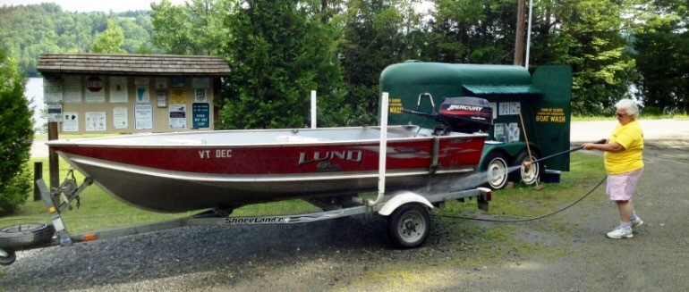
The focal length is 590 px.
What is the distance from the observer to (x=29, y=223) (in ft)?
17.7

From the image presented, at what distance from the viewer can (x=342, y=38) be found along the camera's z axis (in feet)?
83.5

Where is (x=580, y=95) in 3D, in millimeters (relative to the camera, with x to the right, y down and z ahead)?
(15056, -3257, 37750)

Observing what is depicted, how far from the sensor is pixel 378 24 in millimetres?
27516

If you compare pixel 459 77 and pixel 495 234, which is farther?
pixel 459 77

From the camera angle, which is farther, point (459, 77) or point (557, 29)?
point (557, 29)

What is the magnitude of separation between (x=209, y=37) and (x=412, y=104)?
1990 centimetres

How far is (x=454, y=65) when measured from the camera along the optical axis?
1077 centimetres

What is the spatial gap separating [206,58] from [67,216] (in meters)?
3.37

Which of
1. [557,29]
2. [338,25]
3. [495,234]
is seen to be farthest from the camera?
[557,29]

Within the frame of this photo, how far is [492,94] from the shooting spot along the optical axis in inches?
418

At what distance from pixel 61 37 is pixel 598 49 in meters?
32.3

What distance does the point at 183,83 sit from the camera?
9.76m

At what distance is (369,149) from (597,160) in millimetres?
10950

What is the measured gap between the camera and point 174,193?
221 inches

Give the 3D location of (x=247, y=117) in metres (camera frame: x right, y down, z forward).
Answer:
(-1.73, -0.51, 10.55)

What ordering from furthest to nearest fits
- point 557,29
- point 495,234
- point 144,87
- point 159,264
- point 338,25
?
1. point 557,29
2. point 338,25
3. point 144,87
4. point 495,234
5. point 159,264

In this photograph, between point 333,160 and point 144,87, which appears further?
point 144,87

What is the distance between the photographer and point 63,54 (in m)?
9.30

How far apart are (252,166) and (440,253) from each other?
7.61 feet

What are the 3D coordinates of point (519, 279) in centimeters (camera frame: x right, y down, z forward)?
(167, 128, 563)

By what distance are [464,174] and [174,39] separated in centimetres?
2625

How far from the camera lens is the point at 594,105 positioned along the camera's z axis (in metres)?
38.3
